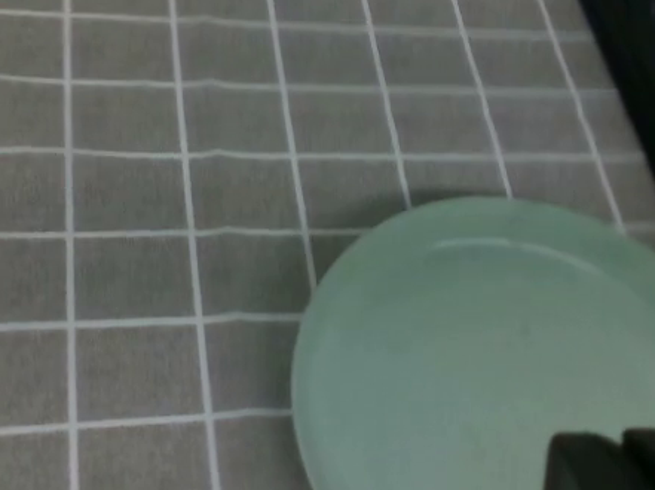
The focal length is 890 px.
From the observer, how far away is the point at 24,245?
350 mm

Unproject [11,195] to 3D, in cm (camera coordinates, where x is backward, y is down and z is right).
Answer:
(-36.1, -2.0, -12.9)

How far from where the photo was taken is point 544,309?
1.263 feet

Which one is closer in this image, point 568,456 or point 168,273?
point 568,456

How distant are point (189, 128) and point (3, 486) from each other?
172 millimetres

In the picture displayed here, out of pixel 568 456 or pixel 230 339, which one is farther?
pixel 230 339

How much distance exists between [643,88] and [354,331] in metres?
0.192

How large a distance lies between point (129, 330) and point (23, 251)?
0.178 ft

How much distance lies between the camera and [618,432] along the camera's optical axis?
1.191 ft

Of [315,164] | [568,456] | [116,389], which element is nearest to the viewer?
[568,456]

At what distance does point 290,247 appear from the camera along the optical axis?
37.5cm

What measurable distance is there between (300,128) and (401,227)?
0.066 meters

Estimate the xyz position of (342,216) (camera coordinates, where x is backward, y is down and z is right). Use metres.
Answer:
(-0.389, -0.013, 0.006)

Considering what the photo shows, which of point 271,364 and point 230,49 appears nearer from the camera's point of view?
point 271,364

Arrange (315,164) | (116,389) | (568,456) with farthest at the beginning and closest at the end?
(315,164) → (116,389) → (568,456)

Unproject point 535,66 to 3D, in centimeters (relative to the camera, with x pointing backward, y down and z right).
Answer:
(-45.9, -8.9, 10.3)

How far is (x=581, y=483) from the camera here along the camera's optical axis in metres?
0.098

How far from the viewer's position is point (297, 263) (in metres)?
0.372

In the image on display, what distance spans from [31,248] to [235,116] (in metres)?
0.111

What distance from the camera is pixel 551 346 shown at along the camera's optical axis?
0.377m

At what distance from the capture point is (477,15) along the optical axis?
0.470 metres

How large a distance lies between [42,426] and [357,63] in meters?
0.227

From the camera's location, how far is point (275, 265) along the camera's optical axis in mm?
370
